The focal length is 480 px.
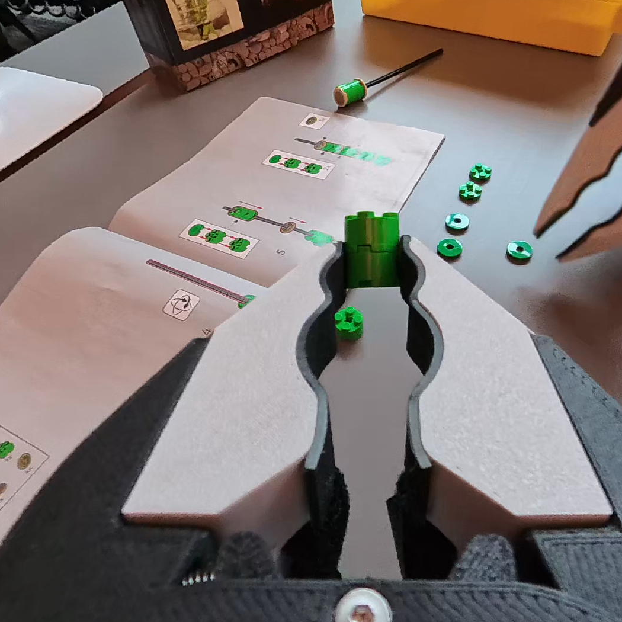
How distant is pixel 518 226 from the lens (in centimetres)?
29.6

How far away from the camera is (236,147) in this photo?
39.0 cm

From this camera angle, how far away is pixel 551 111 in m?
0.370

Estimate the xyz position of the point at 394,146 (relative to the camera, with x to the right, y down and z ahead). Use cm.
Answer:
(6.8, -13.3, 36.6)

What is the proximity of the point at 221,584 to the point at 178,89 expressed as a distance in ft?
1.585

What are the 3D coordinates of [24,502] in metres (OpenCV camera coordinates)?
(-0.124, 0.083, 0.238)

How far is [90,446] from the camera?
8.0 centimetres

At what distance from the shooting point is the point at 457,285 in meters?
0.107

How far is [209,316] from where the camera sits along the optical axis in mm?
269

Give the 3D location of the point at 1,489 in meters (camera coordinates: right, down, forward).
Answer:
(-0.137, 0.079, 0.244)

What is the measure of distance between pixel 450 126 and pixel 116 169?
0.268 meters

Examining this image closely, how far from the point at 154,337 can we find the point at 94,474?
20.2 centimetres

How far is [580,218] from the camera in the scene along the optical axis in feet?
0.958

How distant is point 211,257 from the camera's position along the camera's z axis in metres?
0.310

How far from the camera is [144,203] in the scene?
34.9 centimetres
